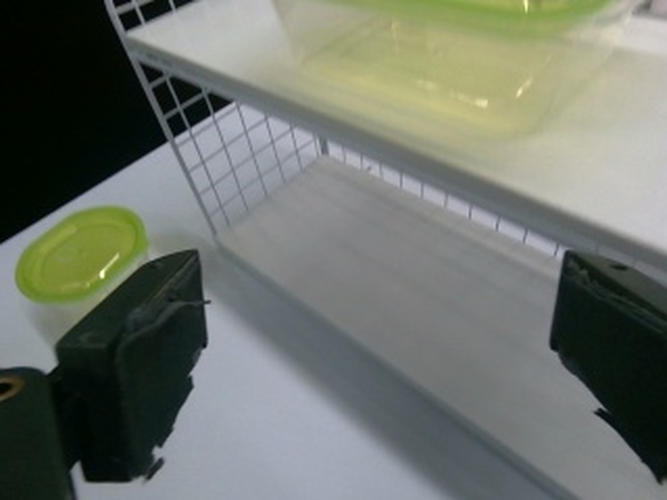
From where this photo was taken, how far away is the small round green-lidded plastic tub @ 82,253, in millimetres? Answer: 382
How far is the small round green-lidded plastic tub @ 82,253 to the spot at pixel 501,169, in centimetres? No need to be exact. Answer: 35
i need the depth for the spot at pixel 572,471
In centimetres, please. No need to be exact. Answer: 26
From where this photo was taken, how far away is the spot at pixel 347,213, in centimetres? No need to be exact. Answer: 42
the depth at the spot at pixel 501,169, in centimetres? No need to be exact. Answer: 16
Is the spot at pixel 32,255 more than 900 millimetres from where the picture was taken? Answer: No
